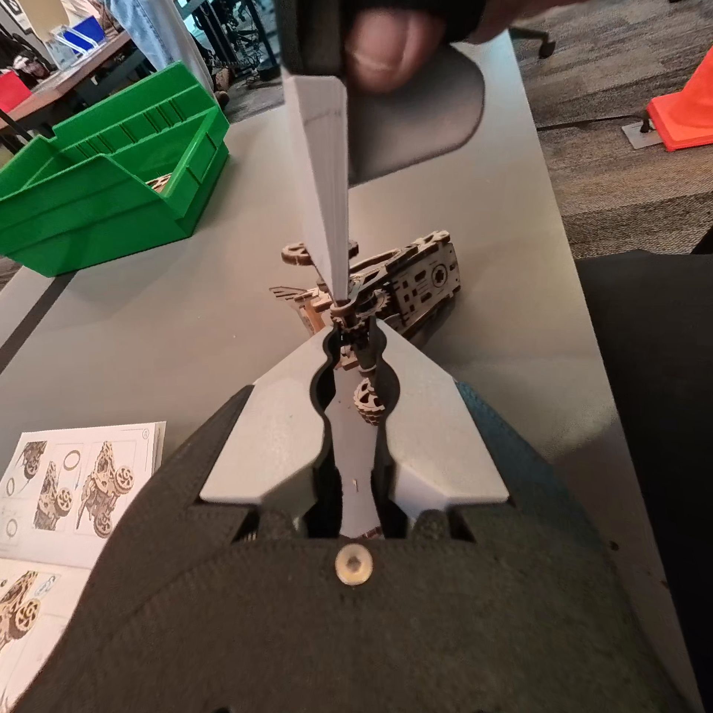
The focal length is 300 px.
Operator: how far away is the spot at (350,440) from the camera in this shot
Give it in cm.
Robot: Approximately 17.4 cm.
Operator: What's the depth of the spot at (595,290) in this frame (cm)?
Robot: Approximately 17.6 cm.
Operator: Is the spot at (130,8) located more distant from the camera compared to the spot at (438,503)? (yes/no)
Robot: Yes.
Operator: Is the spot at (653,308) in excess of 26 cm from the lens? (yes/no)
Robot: No.
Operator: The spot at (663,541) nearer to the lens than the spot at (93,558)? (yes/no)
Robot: Yes.
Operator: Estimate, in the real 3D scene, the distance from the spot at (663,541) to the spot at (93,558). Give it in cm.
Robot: Approximately 28.9 cm.
